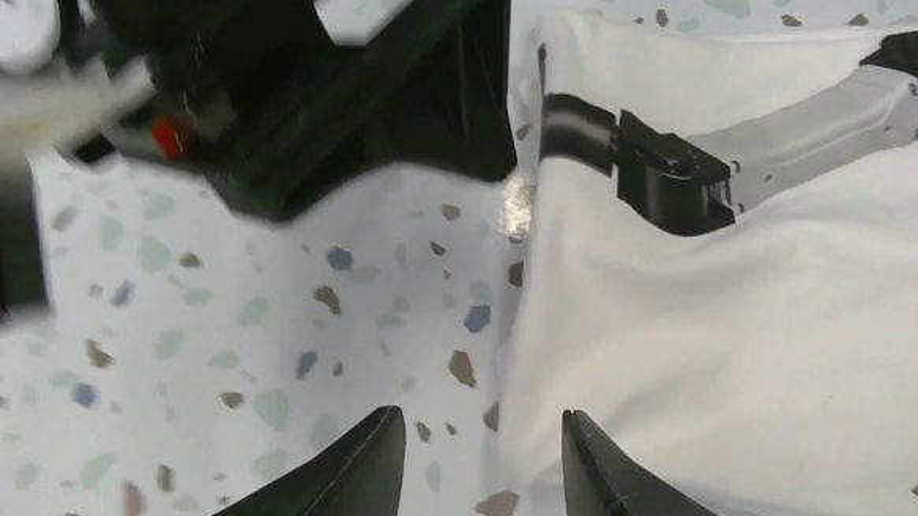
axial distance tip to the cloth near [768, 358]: 7.1 cm.
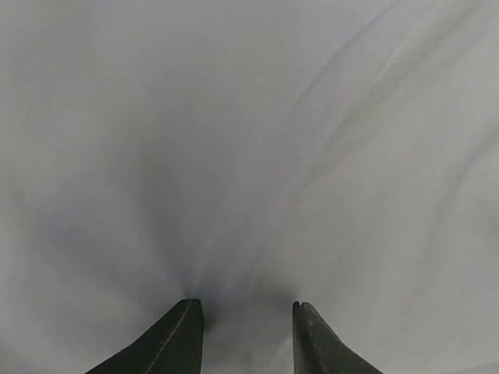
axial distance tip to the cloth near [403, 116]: 2.9 cm.
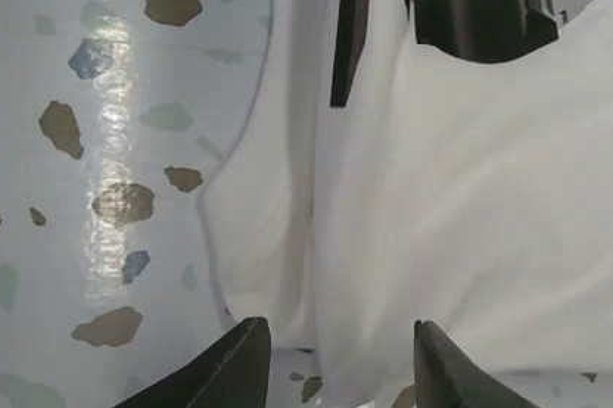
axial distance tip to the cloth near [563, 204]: 5.9 cm.
